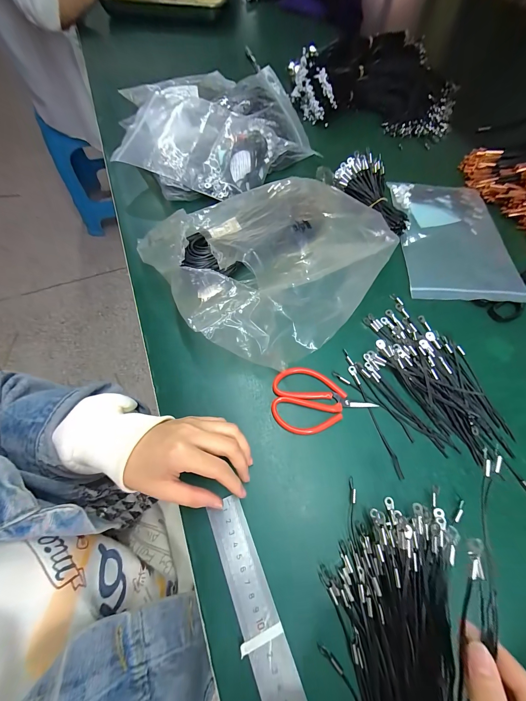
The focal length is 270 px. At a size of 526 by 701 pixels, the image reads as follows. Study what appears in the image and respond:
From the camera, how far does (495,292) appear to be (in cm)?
36.3

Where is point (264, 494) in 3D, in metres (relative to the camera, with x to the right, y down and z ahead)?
(0.002, 0.145, 0.275)

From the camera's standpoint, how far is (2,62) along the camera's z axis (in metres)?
0.834

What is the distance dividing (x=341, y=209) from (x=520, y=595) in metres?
0.424

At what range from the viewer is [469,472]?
0.280 m

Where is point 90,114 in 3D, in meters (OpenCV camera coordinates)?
(-0.560, -0.766, 0.881)

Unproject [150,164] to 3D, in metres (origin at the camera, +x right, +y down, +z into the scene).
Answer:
(-0.165, -0.272, 0.399)

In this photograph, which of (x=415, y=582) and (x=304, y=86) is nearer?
(x=415, y=582)

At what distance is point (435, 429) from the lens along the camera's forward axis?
29.8 centimetres

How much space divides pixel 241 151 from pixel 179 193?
12.3 cm

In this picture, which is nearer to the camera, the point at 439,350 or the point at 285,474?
the point at 285,474

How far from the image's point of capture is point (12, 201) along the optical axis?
1204 millimetres

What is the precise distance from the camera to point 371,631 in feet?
0.726

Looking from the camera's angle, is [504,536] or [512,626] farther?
[504,536]

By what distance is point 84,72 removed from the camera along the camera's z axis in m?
0.764

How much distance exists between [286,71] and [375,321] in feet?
2.164

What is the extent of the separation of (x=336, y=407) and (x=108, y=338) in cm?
111.3

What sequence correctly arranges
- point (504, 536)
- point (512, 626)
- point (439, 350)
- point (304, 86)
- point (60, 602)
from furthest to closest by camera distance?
point (304, 86)
point (439, 350)
point (504, 536)
point (512, 626)
point (60, 602)

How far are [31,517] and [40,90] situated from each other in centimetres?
128.8

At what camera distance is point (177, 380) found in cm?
31.7

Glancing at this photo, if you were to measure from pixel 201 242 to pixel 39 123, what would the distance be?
115.4 cm

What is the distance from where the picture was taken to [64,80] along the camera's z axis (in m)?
0.806

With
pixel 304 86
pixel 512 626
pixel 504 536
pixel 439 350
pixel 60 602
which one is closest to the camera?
pixel 60 602
